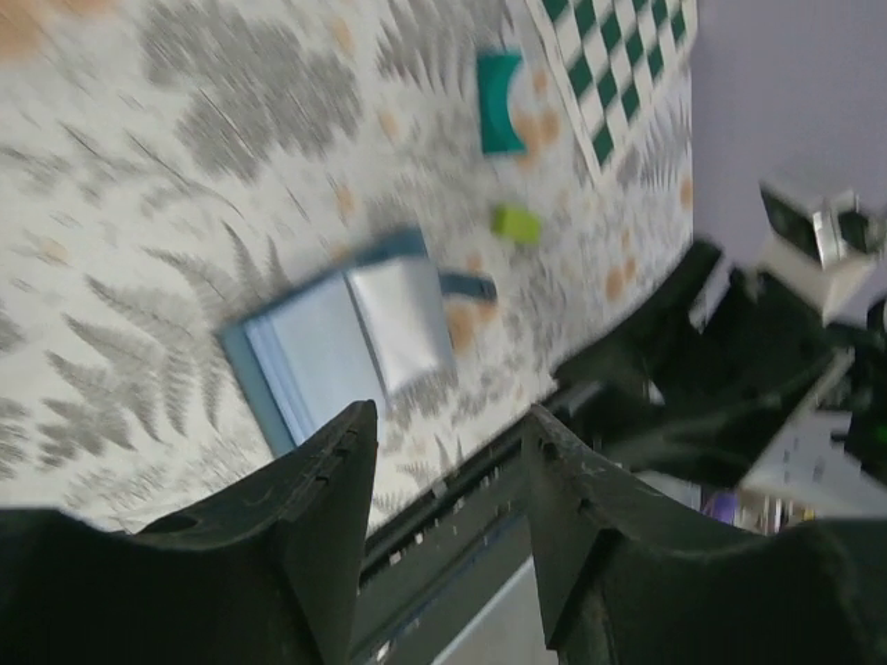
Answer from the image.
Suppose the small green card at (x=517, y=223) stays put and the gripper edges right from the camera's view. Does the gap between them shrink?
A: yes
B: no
A
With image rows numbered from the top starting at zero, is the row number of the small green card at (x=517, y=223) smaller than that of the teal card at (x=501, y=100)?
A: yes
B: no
B
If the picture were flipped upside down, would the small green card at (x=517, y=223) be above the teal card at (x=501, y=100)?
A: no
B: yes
B
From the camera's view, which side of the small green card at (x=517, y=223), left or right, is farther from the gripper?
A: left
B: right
B
